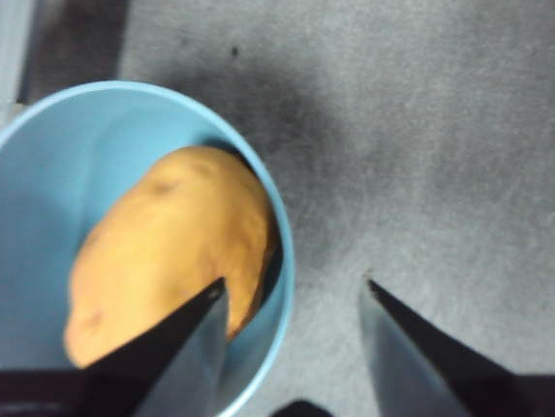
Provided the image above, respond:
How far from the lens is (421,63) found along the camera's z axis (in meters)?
0.18

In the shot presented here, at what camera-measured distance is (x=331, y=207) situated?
0.620 ft

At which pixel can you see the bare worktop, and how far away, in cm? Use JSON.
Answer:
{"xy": [442, 138], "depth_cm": 17.8}

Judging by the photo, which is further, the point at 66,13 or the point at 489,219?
the point at 66,13

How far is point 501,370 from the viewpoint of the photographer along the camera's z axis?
0.265 feet

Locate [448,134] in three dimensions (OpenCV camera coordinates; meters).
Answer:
(0.071, -0.031, 0.178)

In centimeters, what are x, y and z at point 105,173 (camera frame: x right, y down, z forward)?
(-7.4, -1.5, 19.0)

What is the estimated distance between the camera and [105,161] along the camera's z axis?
18.6 cm

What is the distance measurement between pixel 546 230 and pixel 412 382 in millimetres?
116

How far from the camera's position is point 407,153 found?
18.1 cm

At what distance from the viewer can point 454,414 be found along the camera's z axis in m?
0.07

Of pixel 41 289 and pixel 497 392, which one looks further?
pixel 41 289

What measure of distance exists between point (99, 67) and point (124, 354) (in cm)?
16.5

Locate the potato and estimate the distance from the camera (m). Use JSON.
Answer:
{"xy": [171, 245], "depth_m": 0.145}

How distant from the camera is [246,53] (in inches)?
7.67

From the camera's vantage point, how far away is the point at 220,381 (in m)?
0.16

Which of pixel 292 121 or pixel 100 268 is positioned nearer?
pixel 100 268

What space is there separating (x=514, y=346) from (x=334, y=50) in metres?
0.14
